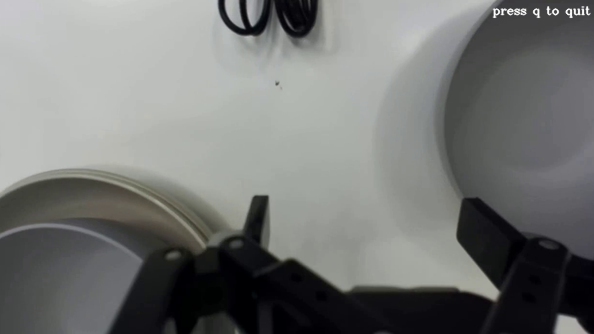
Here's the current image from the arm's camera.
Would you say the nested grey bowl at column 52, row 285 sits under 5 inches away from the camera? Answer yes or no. No.
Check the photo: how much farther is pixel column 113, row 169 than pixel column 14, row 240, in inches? Pixel column 113, row 169 is farther from the camera than pixel column 14, row 240 by 1.9 inches.
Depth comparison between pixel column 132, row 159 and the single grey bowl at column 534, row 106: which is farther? Of pixel column 132, row 159 and the single grey bowl at column 534, row 106, the one sitting further away is pixel column 132, row 159.
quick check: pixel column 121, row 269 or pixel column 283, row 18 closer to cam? The nearer to the camera, of pixel column 121, row 269 and pixel column 283, row 18, is pixel column 283, row 18.
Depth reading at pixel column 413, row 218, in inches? The camera's distance to pixel column 413, row 218 comes out to 11.0 inches.
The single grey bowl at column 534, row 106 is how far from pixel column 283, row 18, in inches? The estimated distance from the single grey bowl at column 534, row 106 to pixel column 283, row 18 is 7.5 inches.
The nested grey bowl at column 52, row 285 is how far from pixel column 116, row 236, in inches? A string stretched from pixel column 116, row 236 to the nested grey bowl at column 52, row 285 would measure 5.4 inches.
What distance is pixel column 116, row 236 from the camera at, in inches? Looking through the camera, pixel column 116, row 236 is about 8.6 inches away.
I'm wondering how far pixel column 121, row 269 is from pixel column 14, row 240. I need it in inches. The segment joining pixel column 14, row 240 and pixel column 121, row 269 has a length of 3.0 inches.
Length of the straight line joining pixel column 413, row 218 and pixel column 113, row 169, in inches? The direct distance between pixel column 413, row 218 and pixel column 113, row 169 works out to 9.8 inches.
